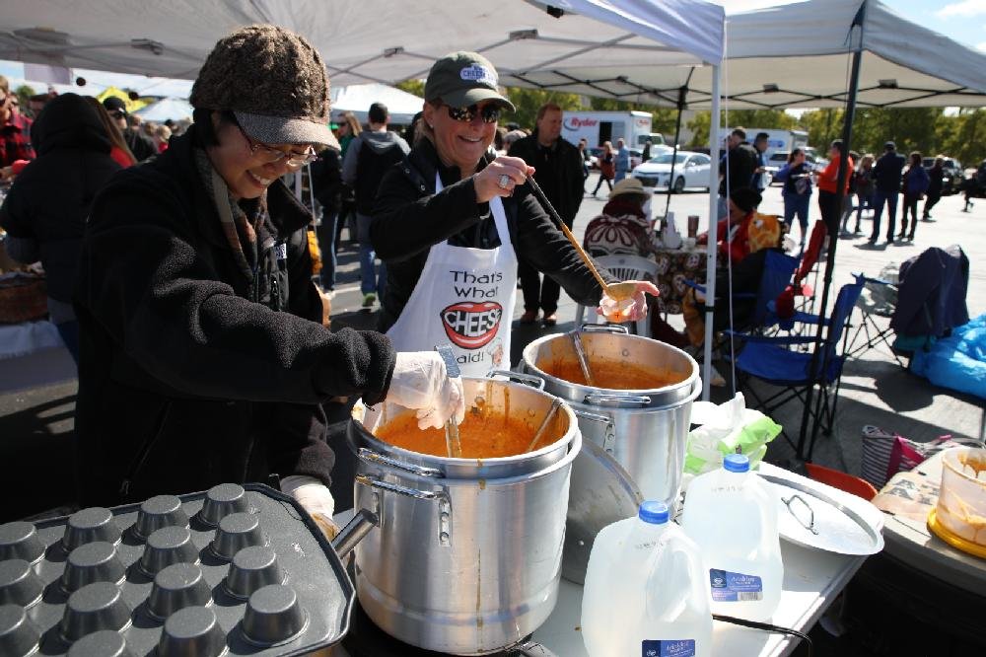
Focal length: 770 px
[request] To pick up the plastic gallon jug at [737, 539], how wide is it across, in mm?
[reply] Best guess: 129 millimeters.
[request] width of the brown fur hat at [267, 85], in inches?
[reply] roughly 6.8 inches
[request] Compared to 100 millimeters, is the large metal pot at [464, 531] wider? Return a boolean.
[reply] true
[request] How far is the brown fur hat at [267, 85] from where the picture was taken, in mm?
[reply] 1209 millimeters from the camera.
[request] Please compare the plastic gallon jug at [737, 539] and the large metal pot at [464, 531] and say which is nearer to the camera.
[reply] The large metal pot, by the look of it.
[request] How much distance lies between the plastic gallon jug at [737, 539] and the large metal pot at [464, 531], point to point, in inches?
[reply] They're about 19.3 inches apart.
